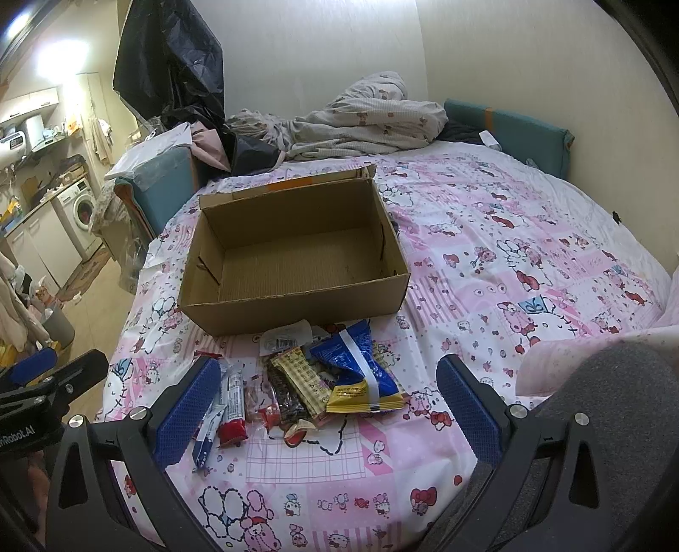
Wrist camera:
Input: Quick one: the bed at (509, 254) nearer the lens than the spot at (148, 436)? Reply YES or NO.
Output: NO.
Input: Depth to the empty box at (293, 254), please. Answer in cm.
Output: 43.5
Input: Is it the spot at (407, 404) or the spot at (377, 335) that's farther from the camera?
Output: spot at (377, 335)
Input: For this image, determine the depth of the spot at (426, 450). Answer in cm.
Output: 20.1
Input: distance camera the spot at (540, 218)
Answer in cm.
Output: 47.5
